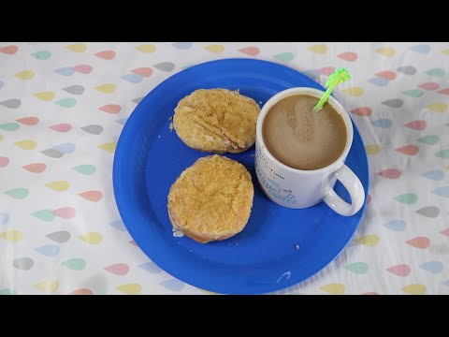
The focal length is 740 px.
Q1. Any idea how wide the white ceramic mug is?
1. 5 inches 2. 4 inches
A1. 2

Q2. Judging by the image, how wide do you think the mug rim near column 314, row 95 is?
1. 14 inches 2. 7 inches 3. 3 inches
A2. 3

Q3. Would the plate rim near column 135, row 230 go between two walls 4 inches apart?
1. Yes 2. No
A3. 2

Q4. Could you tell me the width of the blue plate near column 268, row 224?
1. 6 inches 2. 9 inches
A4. 2

